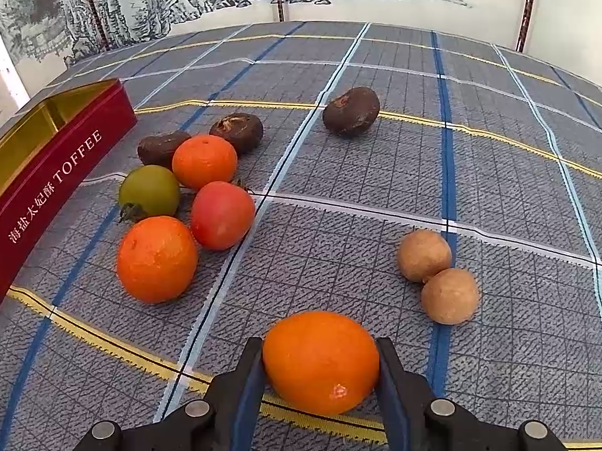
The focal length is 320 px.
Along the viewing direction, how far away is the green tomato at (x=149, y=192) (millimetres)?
154 millimetres, roughly.
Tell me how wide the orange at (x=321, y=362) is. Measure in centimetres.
3.8 centimetres wide.
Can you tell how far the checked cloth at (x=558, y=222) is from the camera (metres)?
It's 0.164 metres away.
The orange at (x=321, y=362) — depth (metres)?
Estimated at 0.096 metres.
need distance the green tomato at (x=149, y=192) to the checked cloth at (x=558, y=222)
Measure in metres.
About 0.244 metres, straight-line.
